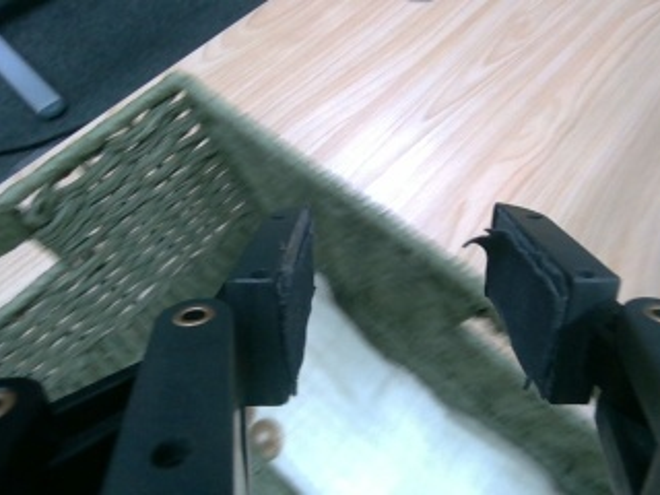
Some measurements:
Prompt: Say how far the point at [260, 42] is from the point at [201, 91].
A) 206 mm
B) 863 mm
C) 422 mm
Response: A)

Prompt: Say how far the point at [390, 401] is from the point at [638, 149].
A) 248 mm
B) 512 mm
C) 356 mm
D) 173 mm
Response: A)

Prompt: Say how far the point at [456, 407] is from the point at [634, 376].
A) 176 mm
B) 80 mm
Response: A)

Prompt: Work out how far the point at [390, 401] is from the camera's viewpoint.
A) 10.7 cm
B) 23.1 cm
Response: B)

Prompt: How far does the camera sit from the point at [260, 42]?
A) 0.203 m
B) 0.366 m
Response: B)

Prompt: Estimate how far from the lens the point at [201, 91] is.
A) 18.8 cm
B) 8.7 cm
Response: A)

